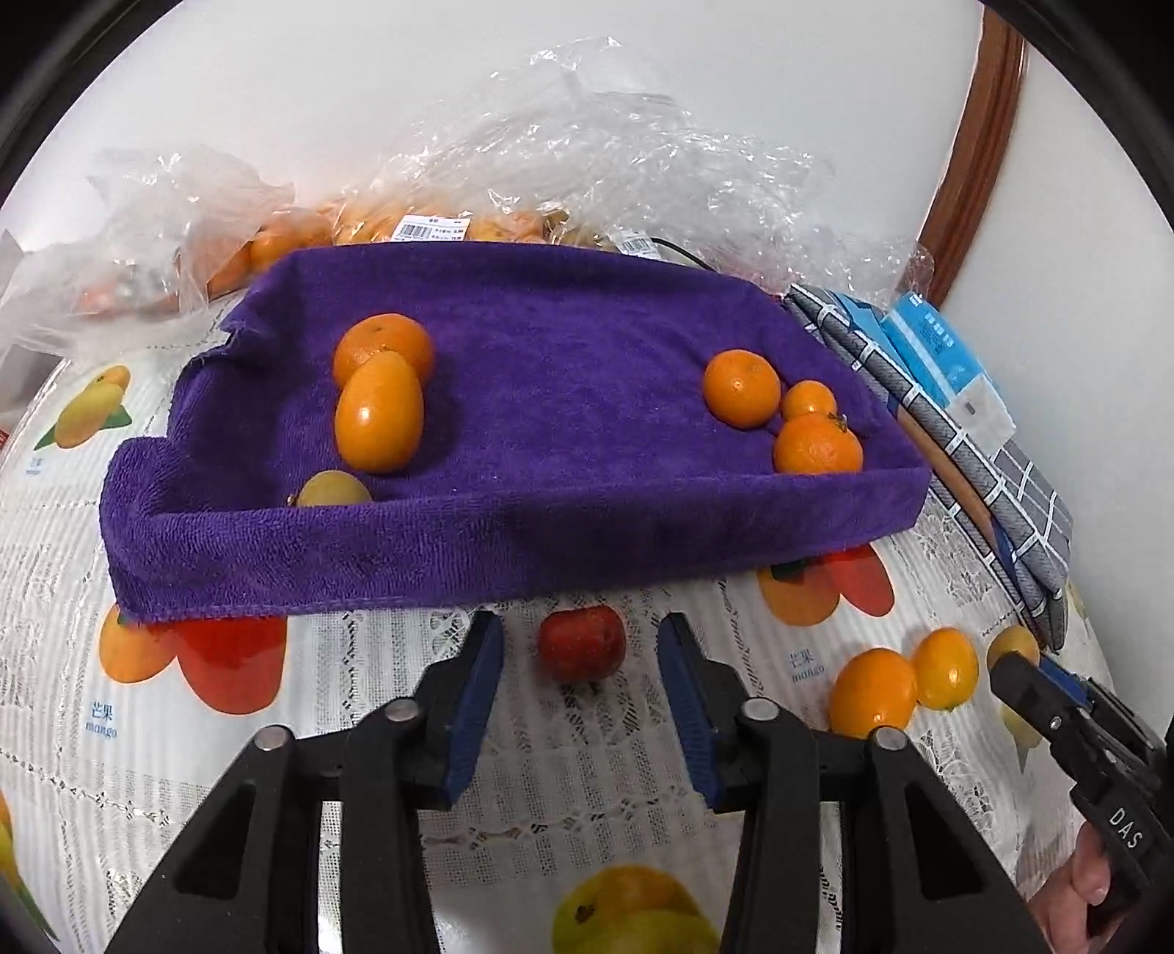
(1) Considering only the orange at (x=739, y=385) and the small red tomato at (x=580, y=643), is the small red tomato at (x=580, y=643) in the background or the foreground?
Options: the foreground | the background
Solution: the foreground
(2) At a constant speed, which of the orange at (x=739, y=385) or the small red tomato at (x=580, y=643) would the camera reach sooner if heading straight for it?
Options: the small red tomato | the orange
Solution: the small red tomato
(3) If the items were numbered upward starting from the bottom of the picture, which of the small red tomato at (x=580, y=643) or the orange at (x=739, y=385) gets the smaller number?
Options: the small red tomato | the orange
Solution: the small red tomato
